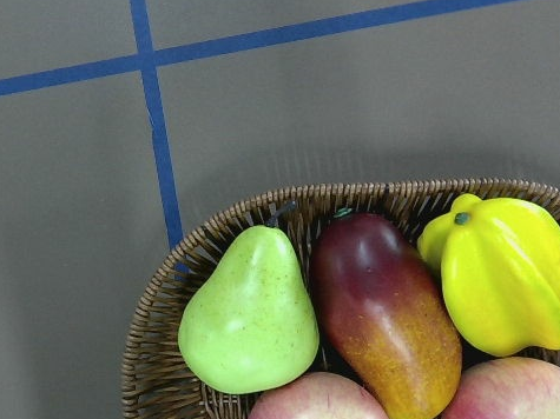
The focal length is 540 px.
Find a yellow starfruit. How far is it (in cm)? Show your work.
Location: (501, 273)
Edges: (489, 353), (500, 198)
Apparent size = √((500 − 489)² + (353 − 198)²) = 155 px
Physical size ≈ 8.1 cm
Depth = focal length × physical size / apparent size = 540 × 8.1 / 155 = 28.2 cm
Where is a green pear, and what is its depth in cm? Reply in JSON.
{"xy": [251, 313], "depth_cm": 28.0}
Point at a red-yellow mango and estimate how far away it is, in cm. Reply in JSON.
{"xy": [387, 316], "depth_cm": 27.7}
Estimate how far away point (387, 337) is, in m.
0.277
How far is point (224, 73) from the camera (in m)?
0.345
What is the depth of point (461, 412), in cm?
27.8
